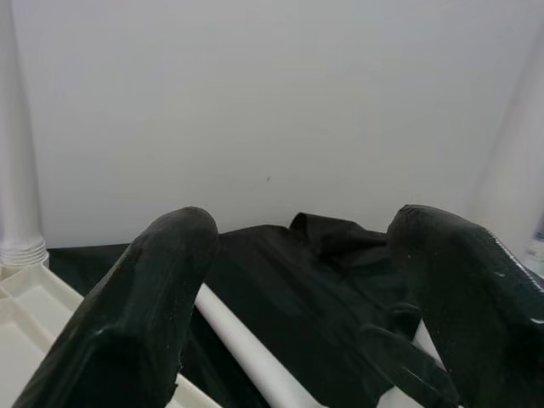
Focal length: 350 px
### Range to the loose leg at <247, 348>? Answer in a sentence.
The distance between the lens and the loose leg at <247, 348> is 0.355 metres.

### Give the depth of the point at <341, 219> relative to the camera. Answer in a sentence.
From where the picture was taken, the point at <341, 219> is about 0.727 metres away.

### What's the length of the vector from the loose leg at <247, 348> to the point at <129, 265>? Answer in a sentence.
Going straight from the loose leg at <247, 348> to the point at <129, 265> covers 0.321 metres.

